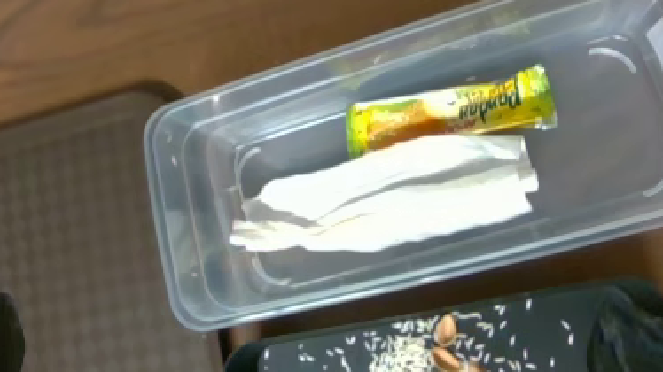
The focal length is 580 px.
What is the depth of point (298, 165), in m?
0.411
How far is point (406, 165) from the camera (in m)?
0.365
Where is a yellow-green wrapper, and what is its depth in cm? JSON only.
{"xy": [499, 105], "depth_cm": 36.4}
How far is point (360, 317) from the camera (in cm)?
39.1
